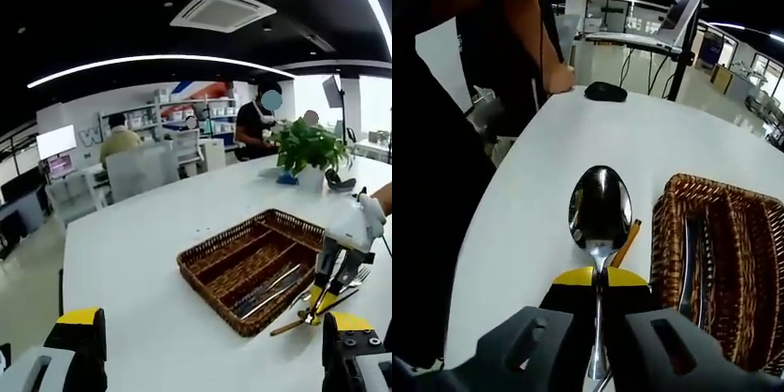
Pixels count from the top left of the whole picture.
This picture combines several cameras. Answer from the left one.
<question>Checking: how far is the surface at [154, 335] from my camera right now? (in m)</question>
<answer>0.302 m</answer>
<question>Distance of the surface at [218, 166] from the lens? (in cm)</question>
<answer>322.0 cm</answer>
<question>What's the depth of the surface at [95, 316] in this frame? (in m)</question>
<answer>0.084 m</answer>
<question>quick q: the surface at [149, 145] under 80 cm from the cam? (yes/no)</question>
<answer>no</answer>
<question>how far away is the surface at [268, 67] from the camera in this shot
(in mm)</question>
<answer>4002 mm</answer>
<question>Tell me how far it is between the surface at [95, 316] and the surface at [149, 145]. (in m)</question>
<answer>1.293 m</answer>
